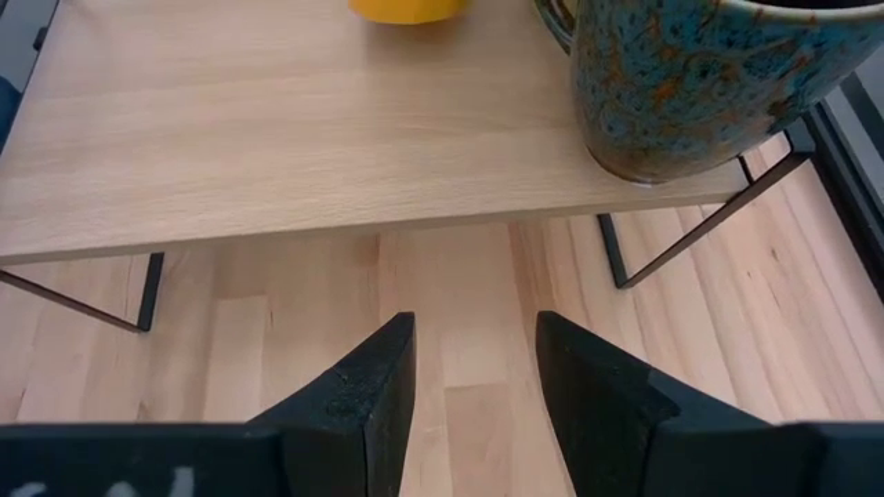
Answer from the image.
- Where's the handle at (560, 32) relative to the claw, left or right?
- Confirmed: right.
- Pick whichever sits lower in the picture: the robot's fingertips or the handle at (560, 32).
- In the picture, the robot's fingertips appear lower than the handle at (560, 32).
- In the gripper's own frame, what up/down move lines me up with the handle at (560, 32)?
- Go 8.4 centimeters up.
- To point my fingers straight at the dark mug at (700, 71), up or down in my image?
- The answer is up.
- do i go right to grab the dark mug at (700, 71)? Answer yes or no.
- Yes.
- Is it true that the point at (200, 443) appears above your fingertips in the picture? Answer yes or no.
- No.
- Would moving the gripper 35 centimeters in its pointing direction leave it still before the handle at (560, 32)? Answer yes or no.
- No.
